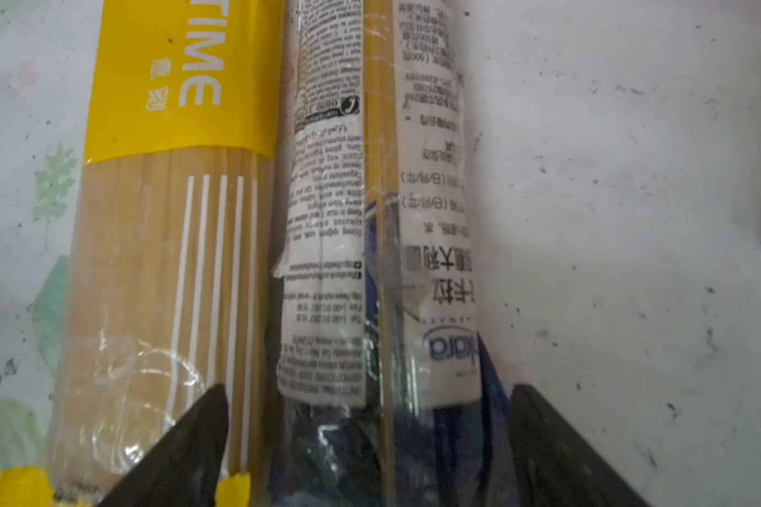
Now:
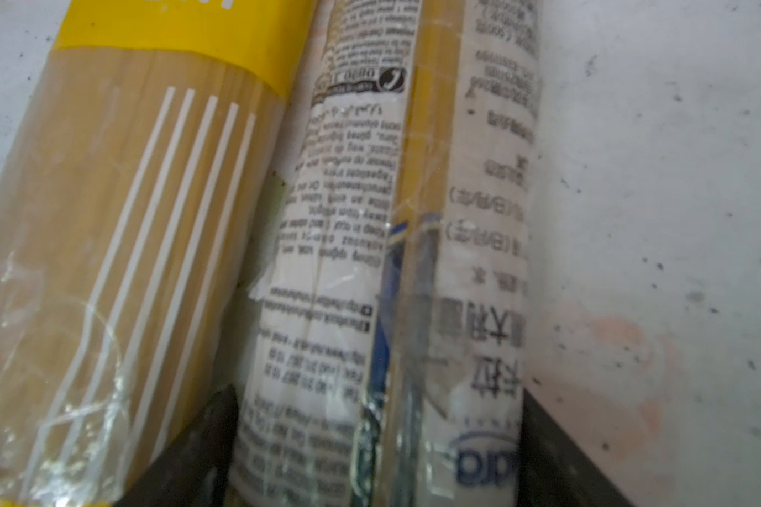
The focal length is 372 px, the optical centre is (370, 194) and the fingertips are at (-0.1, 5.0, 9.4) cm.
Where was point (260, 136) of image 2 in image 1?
[262, 193]
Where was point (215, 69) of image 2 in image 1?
[220, 154]
